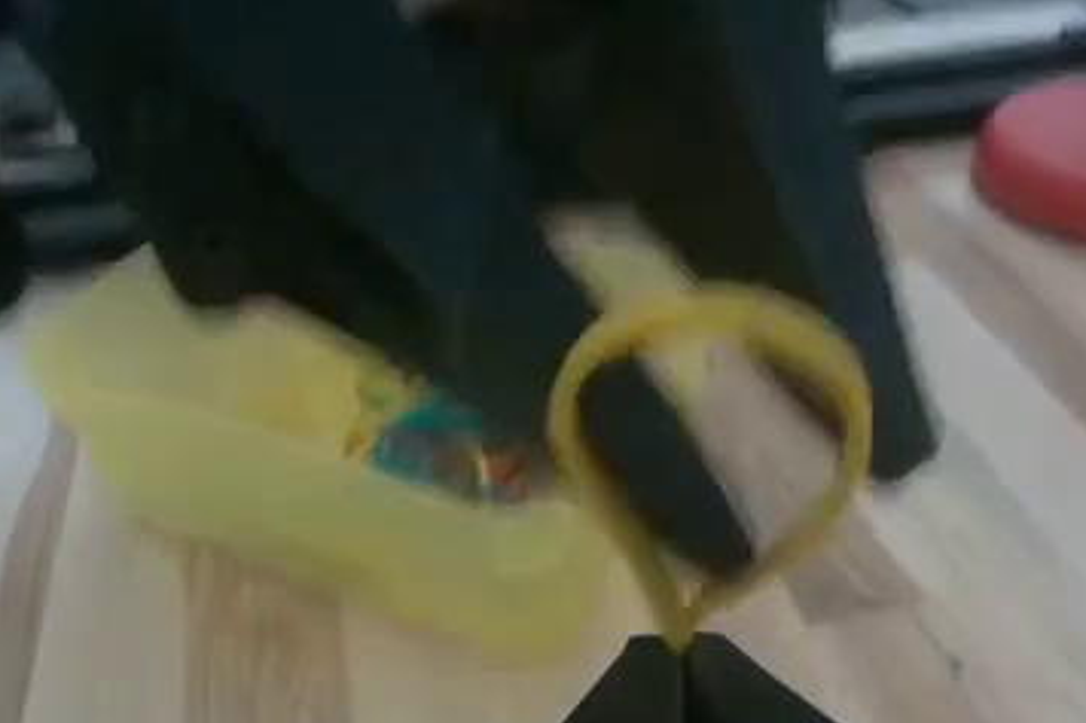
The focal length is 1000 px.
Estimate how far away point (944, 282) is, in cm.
42.5
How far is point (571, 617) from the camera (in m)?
0.283
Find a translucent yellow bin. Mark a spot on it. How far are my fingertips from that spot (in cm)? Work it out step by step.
Where the fingertips would meet: pixel (681, 672), depth ≈ 10.9 cm
Translucent yellow bin: pixel (480, 559), depth ≈ 25.9 cm
Forward = object depth − fingertip depth = 25.9 − 10.9 = 15.0 cm
Right of the fingertips ≈ -3.8 cm
Down from the fingertips ≈ -0.4 cm
Straight-line distance = √(forward² + right² + down²) = √(15.0² + (-3.8)² + (-0.4)²) = 15.5 cm
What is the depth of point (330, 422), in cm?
36.2
